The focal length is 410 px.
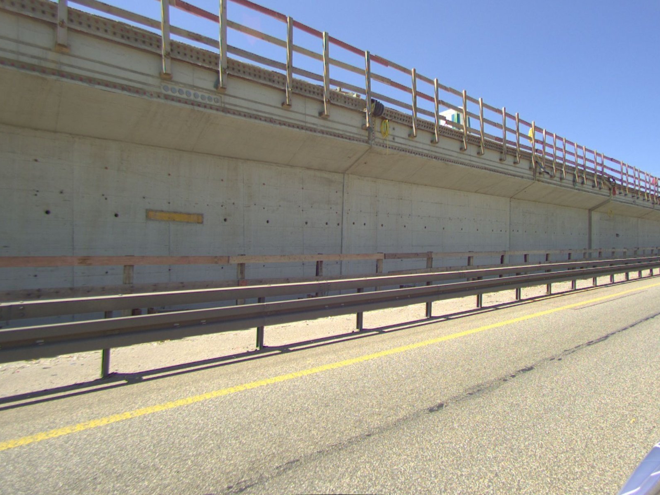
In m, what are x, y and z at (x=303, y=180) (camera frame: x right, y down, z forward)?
(-0.70, -1.76, 11.10)

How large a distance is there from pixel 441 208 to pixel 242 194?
26.3 ft

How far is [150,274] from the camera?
8.66m

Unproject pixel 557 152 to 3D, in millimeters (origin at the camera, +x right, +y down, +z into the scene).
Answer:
(10365, -4146, 18385)

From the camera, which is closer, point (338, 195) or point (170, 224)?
point (170, 224)

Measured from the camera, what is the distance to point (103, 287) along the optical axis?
21.9 ft

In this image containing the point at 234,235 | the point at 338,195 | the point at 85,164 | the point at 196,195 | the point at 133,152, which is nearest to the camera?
the point at 85,164

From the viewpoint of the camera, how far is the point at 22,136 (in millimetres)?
7297

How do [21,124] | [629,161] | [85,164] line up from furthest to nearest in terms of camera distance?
1. [629,161]
2. [85,164]
3. [21,124]

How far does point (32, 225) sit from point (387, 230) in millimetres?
9182

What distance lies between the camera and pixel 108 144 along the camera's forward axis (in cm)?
815

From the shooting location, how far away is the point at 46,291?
20.5ft

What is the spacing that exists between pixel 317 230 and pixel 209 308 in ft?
14.2

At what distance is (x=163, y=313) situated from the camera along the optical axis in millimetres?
7279

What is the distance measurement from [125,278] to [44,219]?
6.83ft

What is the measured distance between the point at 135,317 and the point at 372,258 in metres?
5.59

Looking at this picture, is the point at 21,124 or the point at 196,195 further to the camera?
the point at 196,195

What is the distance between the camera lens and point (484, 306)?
9.76m

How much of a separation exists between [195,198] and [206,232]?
771 mm

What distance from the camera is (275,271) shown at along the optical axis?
415 inches

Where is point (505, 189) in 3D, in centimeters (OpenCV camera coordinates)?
(751, -238, 1733)

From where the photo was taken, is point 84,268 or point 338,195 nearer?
point 84,268

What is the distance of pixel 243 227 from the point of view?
32.8 feet
